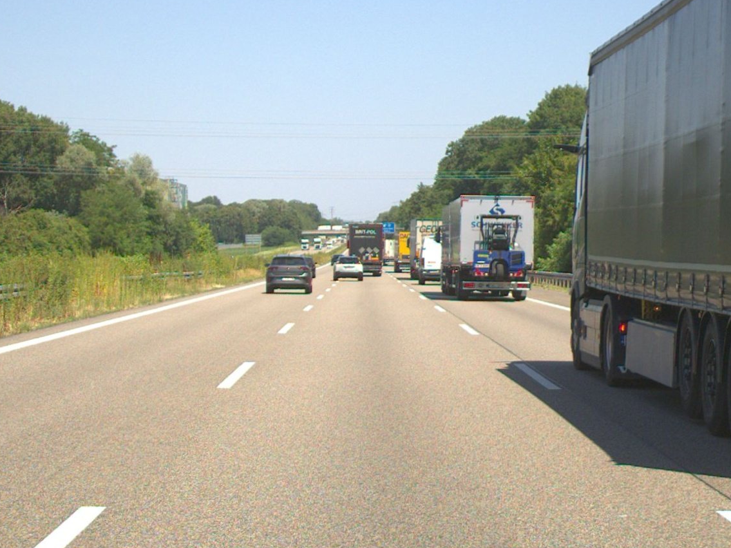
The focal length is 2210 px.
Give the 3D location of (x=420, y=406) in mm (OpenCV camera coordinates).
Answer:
(564, 1359, 22751)

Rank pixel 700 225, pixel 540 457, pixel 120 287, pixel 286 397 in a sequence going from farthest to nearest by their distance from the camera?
pixel 120 287 > pixel 286 397 > pixel 700 225 > pixel 540 457

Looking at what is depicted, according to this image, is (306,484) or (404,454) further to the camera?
(404,454)

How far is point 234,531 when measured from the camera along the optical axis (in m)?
12.5

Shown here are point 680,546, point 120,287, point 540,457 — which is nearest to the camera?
point 680,546

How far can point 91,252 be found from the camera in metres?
66.0

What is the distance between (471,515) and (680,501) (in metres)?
1.54

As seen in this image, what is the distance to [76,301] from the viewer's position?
52.6 meters

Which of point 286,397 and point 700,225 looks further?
point 286,397

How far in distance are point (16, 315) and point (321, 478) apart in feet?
89.8

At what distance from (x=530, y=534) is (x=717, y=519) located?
58.1 inches

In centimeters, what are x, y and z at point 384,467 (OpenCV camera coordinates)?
(14, 141, 1620)

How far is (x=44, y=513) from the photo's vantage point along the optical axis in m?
13.2

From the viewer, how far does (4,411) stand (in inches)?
839

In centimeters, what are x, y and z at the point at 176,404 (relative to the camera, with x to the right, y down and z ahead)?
(-194, 134, 2268)

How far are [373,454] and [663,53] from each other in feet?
25.1

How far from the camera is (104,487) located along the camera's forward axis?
14.8 metres

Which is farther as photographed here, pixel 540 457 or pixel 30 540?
pixel 540 457

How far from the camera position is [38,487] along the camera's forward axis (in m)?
14.7

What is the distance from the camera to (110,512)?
13.1 metres

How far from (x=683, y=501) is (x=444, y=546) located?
2796 mm

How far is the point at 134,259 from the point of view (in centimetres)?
6661

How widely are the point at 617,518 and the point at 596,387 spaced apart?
1306cm
